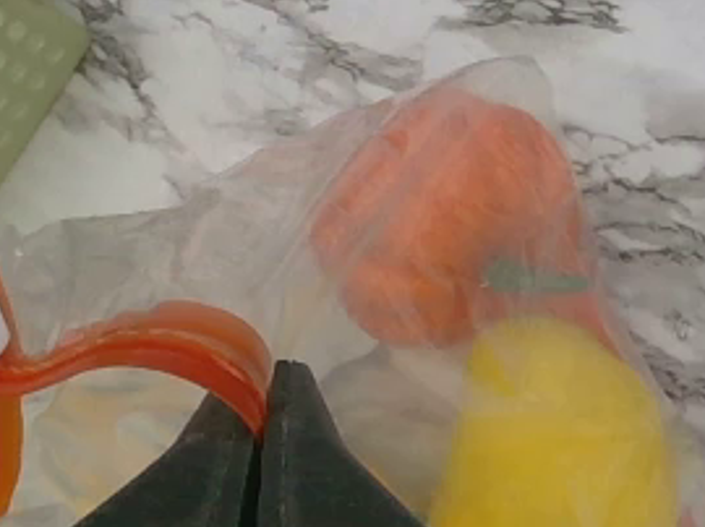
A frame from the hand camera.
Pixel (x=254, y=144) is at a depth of 0.436 meters.
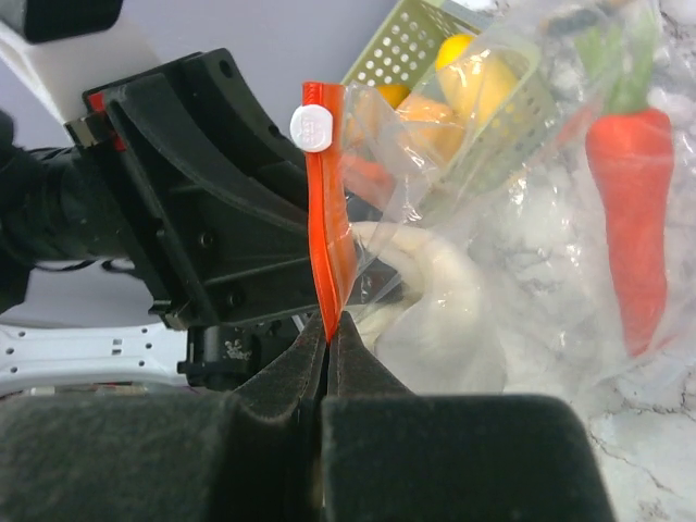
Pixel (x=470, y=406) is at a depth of 0.033 meters.
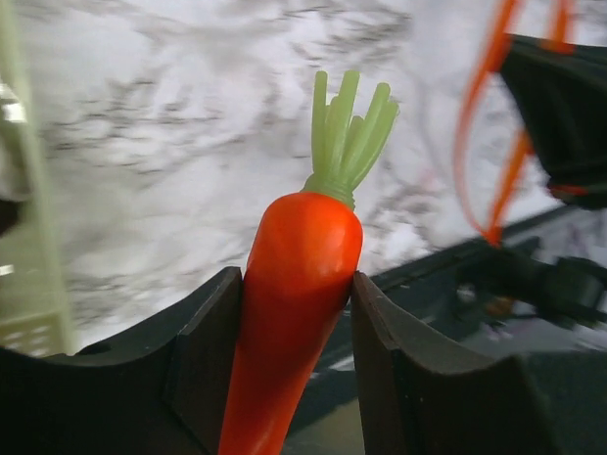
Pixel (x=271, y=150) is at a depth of 0.351 meters.
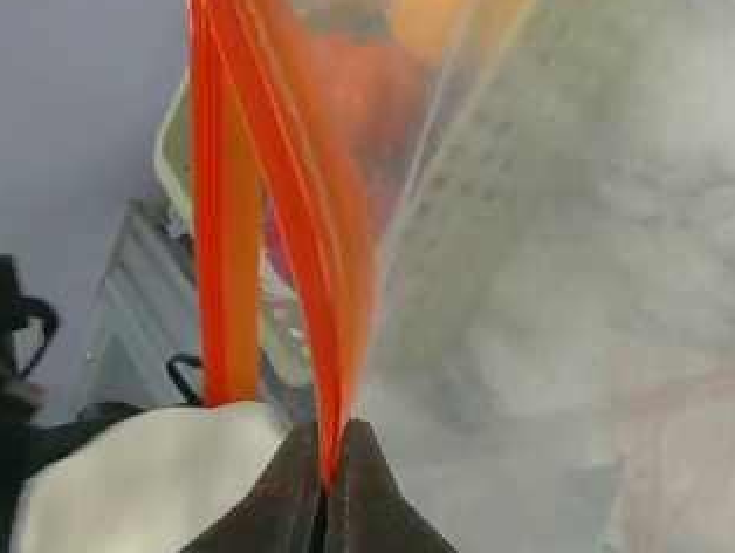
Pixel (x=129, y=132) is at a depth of 0.698 meters.
